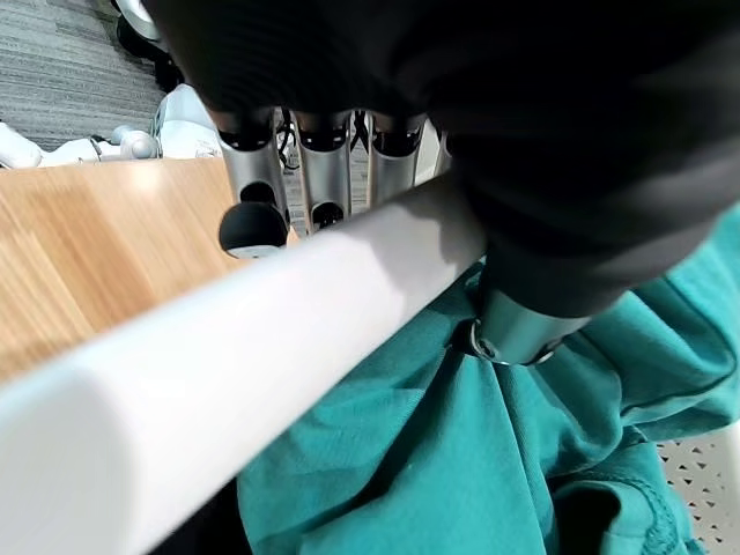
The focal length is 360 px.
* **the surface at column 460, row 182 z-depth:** 3.2 inches
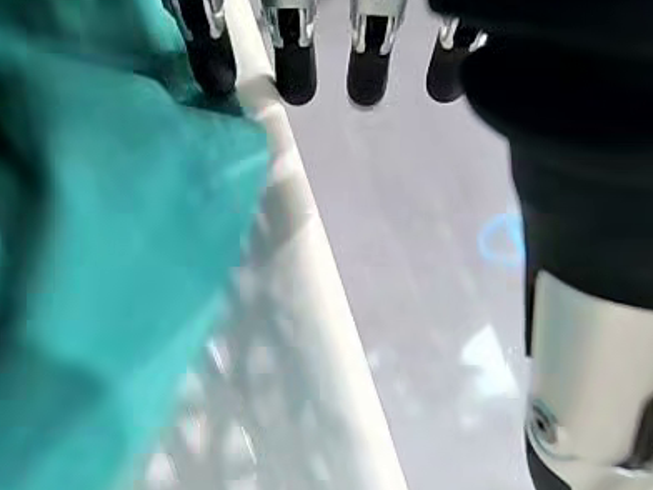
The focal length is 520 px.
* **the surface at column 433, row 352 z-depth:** 17.3 inches
